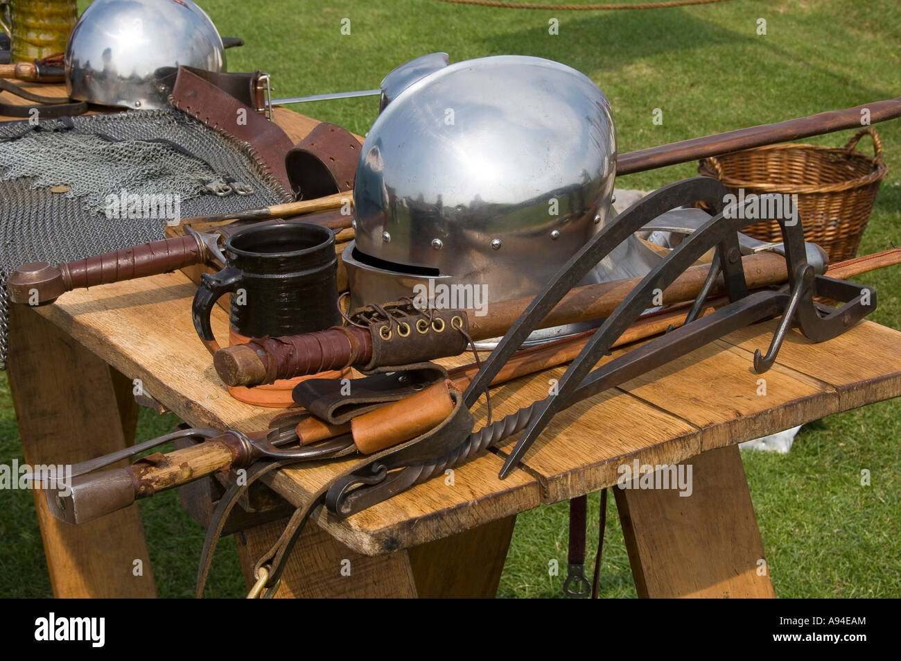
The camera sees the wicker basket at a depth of 3.51m.
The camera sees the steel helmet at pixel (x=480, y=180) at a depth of 1.63m.
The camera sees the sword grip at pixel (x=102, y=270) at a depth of 1.74m.
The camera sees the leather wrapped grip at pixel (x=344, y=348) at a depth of 1.46m.
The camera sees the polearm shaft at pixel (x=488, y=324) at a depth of 1.58m.
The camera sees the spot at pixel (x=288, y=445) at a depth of 1.50m.
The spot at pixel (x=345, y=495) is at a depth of 1.43m.
